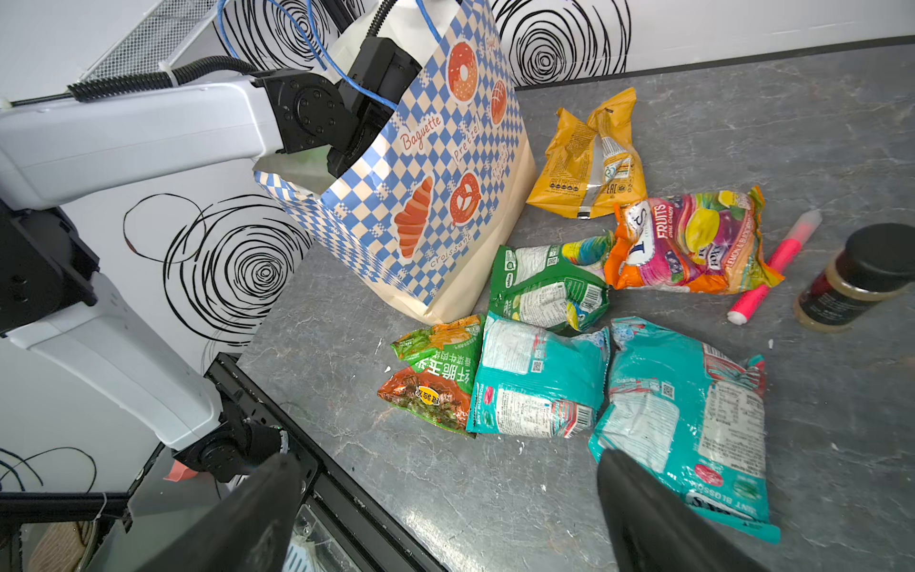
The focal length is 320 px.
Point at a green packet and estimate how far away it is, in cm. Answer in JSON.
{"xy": [548, 287], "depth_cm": 36.7}
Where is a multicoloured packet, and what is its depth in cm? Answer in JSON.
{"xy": [687, 245], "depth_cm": 34.3}
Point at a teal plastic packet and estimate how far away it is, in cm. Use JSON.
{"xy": [684, 415], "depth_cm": 27.3}
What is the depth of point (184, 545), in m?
0.06
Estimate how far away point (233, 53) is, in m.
0.61
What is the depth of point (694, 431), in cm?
26.6
